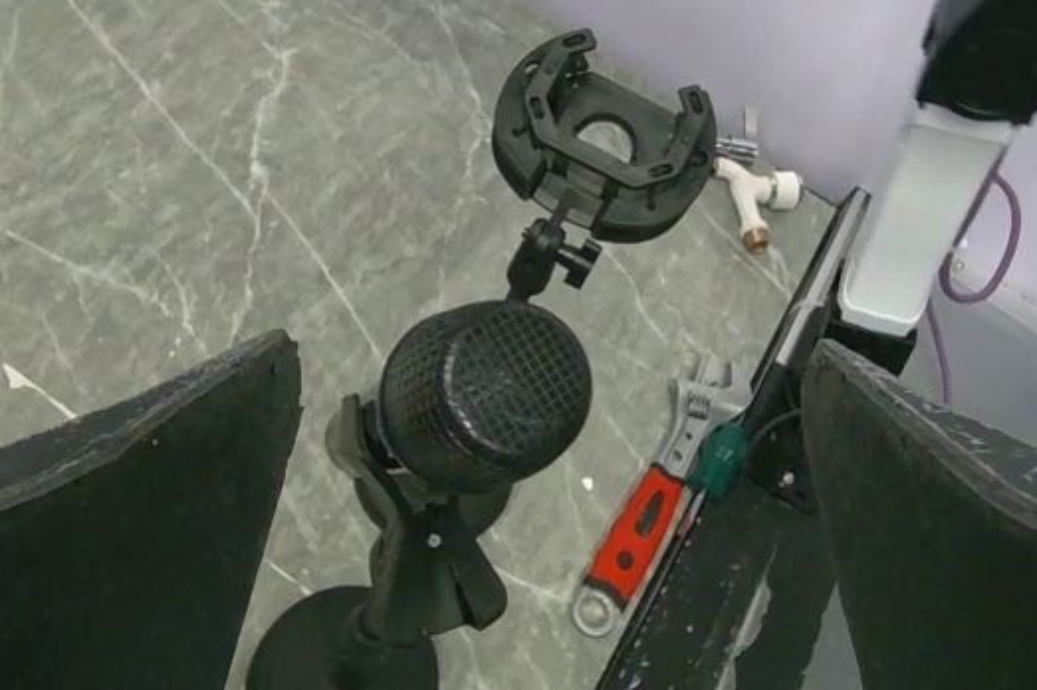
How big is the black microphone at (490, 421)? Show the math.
Physical size ~ 3.9 cm
Edge pixels: (453, 310), (511, 483)
Size in the image = sqrt((511 - 453)**2 + (483 - 310)**2) = 182 px
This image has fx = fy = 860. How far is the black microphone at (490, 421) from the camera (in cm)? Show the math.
Depth = focal length * physical size / size in the image = 860 * 3.9 / 182 = 18.4 cm
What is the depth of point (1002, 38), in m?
0.412
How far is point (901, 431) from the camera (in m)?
0.102
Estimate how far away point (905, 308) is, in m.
0.577
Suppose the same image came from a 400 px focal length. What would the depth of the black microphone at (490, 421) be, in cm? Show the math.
Depth = focal length * physical size / size in the image = 400 * 3.9 / 182 = 8.6 cm
